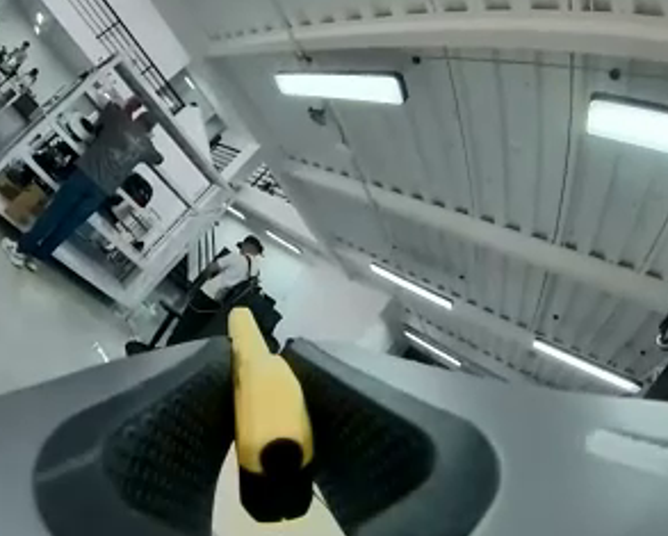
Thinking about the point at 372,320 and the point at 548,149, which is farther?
the point at 372,320

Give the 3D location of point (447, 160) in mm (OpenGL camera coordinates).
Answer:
(964, 840, -2767)

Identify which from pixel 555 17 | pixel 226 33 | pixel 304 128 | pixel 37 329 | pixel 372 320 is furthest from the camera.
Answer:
pixel 372 320

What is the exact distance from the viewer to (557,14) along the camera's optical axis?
4.049 ft

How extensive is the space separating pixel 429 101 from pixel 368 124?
2.563 ft

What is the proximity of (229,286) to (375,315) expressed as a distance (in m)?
2.889

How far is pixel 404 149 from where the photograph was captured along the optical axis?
298.4 cm

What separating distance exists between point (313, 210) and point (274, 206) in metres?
0.745

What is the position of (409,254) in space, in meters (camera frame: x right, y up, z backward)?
(1.031, 0.170, -4.866)

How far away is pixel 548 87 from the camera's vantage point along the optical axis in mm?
1665

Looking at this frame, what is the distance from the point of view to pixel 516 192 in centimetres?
260.0

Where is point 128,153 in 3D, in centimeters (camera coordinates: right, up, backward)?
(-167.2, 88.1, -237.6)

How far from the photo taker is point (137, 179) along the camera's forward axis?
117.15 inches

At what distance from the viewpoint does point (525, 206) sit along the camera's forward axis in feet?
8.739

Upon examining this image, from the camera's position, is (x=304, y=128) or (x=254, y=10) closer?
(x=254, y=10)

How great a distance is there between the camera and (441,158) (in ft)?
9.196

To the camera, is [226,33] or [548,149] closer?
[548,149]

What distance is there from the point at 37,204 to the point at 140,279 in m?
1.586

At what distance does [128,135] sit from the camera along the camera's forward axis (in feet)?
7.627

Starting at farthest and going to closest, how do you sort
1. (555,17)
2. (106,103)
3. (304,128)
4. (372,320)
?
(372,320)
(304,128)
(106,103)
(555,17)

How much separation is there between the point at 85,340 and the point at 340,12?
3097 millimetres

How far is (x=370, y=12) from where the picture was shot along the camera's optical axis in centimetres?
182.5

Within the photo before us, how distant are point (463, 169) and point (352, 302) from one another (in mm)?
3274
